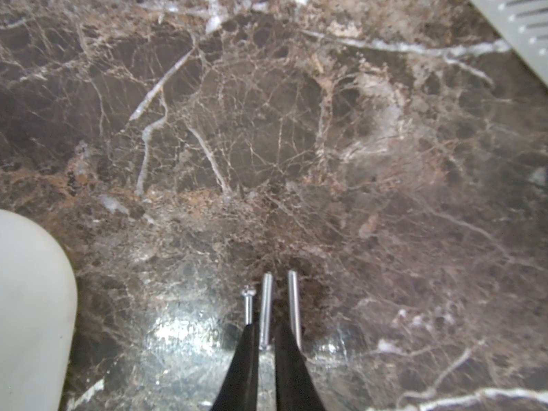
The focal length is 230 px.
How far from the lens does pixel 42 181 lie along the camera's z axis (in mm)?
112

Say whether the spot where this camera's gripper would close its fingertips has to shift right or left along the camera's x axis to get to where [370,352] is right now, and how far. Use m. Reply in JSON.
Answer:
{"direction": "right", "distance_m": 0.051}

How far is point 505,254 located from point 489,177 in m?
0.035

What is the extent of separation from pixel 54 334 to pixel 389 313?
154mm

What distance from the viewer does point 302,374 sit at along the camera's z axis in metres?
0.068

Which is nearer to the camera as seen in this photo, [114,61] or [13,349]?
[13,349]

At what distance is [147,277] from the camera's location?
0.114 metres

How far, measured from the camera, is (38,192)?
112mm

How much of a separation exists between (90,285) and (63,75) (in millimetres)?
100

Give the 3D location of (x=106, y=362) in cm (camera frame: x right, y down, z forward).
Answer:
(-8.6, 7.5, 11.4)

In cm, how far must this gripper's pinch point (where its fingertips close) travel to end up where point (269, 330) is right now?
2.0

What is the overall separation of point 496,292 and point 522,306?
1.4 centimetres

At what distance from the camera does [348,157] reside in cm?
11.5

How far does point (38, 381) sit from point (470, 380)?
7.71 inches

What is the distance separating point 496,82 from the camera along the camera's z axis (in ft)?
0.377

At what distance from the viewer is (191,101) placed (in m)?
0.113

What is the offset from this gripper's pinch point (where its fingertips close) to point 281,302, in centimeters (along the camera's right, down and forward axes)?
(0.7, -0.6, 2.0)

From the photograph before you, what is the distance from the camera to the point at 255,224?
0.114m

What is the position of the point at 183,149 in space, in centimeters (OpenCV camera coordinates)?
(-4.5, -2.6, 11.3)

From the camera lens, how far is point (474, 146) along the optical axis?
11.5 cm

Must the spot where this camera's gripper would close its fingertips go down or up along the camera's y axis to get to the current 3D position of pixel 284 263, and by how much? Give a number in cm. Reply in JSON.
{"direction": "up", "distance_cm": 2.4}

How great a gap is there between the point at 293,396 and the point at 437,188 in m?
0.107

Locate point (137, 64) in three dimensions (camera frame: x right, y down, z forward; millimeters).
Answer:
(-68, -65, 112)
